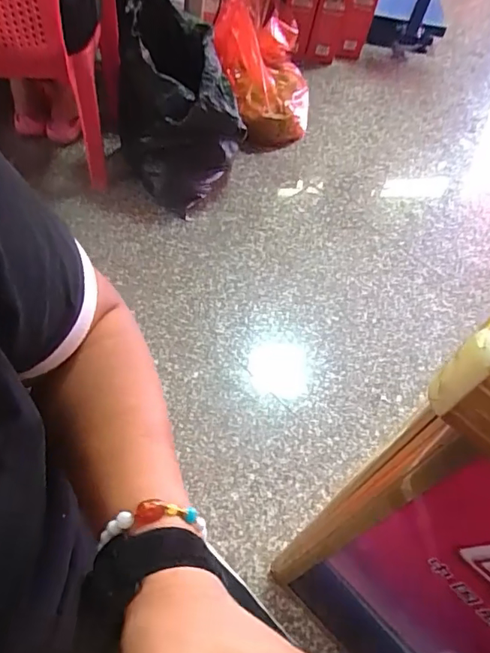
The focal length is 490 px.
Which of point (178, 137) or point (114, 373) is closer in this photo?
point (114, 373)

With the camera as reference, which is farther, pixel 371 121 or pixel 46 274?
pixel 371 121

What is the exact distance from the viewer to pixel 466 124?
166.1 cm

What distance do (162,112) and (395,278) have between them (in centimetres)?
68.7

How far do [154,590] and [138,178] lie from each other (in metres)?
1.22

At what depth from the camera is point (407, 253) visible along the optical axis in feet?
4.38

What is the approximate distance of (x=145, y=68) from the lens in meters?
1.14

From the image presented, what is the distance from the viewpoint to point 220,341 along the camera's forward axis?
1.11m

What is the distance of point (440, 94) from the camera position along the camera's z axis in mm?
1864

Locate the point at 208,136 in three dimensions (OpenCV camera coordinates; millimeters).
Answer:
(-90, -452, 1214)

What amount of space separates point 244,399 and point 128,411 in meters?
0.76

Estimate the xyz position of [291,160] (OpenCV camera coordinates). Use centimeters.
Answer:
(13.1, -47.8, 149.4)

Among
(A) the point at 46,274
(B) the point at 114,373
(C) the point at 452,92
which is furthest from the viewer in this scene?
(C) the point at 452,92

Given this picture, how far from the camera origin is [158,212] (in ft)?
4.16

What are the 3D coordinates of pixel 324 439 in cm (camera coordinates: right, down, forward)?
(16.1, 23.5, 101.5)

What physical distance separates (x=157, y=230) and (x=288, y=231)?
1.134 feet

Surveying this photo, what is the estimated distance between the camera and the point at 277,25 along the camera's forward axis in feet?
4.67

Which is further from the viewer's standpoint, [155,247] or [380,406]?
[155,247]

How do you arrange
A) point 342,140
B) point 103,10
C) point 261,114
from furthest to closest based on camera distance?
1. point 342,140
2. point 261,114
3. point 103,10

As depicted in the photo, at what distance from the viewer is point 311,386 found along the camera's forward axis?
1.08 meters

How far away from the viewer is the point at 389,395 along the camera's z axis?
3.591 ft

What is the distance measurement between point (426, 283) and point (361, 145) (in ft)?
1.72

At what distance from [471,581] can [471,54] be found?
1940 millimetres
